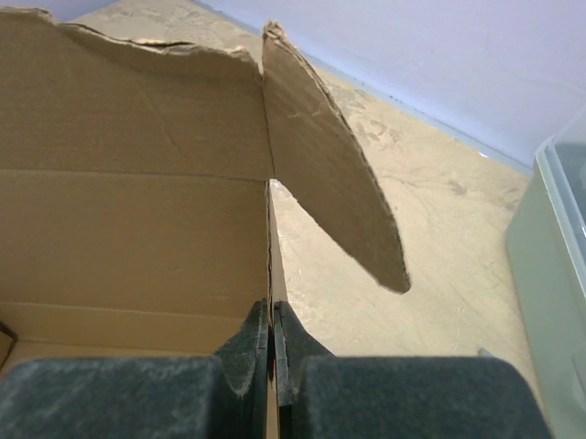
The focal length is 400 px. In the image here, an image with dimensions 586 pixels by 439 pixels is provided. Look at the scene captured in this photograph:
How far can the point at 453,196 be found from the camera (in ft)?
1.448

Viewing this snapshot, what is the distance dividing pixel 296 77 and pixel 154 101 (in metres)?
0.038

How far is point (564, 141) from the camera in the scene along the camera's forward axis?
0.317m

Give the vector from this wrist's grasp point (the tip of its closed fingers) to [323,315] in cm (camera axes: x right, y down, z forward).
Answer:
(3.5, 5.8, 20.9)

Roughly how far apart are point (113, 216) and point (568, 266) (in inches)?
11.19

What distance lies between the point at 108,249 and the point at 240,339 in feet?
0.347

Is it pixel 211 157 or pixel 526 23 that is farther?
pixel 526 23

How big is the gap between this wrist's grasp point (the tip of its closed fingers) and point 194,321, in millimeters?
118

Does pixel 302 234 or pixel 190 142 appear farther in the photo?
pixel 302 234

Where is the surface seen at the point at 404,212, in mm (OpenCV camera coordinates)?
(117, -7, 427)

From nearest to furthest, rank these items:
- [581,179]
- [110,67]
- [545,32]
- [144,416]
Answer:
1. [144,416]
2. [110,67]
3. [581,179]
4. [545,32]

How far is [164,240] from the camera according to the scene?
0.162 metres

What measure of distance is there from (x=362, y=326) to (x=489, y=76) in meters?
0.329

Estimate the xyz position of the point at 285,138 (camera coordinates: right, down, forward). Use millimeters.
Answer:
(-2, -20, 99)

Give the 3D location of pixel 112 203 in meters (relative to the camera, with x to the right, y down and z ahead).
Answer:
(-0.066, -0.006, 0.142)

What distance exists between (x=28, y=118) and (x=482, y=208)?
424 mm

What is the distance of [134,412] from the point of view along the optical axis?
0.031m

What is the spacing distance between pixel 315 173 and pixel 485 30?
1.457ft

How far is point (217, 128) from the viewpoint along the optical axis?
106 millimetres

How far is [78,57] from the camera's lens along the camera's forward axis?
0.090 m

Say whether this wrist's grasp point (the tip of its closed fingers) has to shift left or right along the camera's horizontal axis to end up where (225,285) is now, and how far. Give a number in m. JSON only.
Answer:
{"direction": "left", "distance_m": 0.026}

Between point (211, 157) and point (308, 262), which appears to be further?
point (308, 262)

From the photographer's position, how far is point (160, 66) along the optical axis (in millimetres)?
91

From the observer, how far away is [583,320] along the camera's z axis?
253 millimetres

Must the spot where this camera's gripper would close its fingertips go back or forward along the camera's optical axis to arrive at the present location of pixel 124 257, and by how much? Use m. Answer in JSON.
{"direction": "forward", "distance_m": 0.032}

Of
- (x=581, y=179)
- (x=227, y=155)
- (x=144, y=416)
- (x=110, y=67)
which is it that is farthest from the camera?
(x=581, y=179)

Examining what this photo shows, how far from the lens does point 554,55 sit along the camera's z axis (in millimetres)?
409
